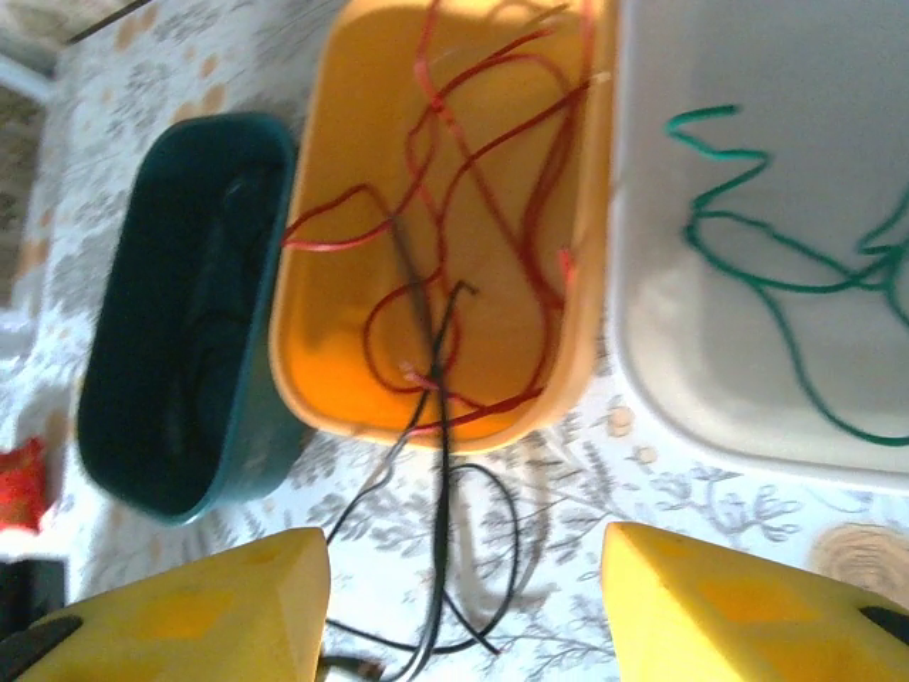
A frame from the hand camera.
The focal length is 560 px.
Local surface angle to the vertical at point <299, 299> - 7°
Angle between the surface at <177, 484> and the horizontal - 84°
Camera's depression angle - 58°
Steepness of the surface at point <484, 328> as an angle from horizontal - 1°
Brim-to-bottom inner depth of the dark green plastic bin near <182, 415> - 6.2 cm
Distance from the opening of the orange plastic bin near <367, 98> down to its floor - 6.2 cm
